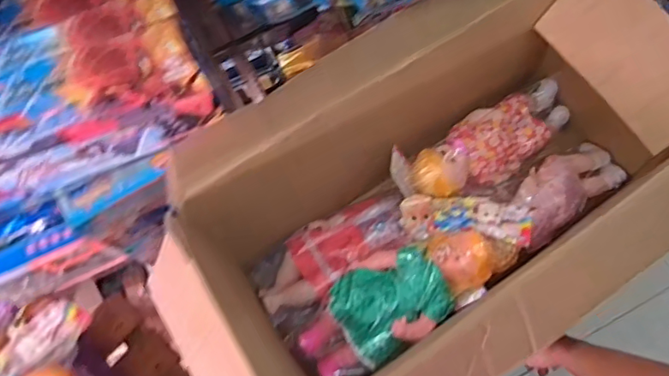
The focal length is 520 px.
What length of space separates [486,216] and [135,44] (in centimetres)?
53.1

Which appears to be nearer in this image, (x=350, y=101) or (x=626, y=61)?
(x=626, y=61)

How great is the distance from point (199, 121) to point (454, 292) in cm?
45.5

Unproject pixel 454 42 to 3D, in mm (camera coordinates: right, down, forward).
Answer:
(195, -236, 828)

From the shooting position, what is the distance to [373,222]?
0.865 metres

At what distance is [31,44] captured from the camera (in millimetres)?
654

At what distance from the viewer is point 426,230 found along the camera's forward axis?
0.816 meters

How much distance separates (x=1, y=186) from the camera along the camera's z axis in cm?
74.7

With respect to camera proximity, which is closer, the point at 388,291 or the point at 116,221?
the point at 388,291

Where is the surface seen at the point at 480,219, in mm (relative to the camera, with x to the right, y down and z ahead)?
(223, 48, 780)

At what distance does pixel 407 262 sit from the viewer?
2.533 feet

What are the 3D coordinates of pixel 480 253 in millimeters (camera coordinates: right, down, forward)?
(214, 96, 746)

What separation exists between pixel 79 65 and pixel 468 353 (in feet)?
1.823

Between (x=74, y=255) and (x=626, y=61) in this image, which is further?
(x=74, y=255)

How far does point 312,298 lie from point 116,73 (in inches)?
16.63

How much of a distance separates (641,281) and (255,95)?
1.191 metres

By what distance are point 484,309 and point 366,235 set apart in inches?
12.10

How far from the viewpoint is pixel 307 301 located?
0.818 meters

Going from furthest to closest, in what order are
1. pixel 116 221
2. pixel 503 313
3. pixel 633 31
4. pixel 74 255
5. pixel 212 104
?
pixel 74 255 → pixel 116 221 → pixel 212 104 → pixel 633 31 → pixel 503 313

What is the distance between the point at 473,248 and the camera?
2.455ft

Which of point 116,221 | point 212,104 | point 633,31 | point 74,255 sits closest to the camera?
point 633,31

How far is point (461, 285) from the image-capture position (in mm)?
775

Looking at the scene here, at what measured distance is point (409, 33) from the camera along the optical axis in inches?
30.55
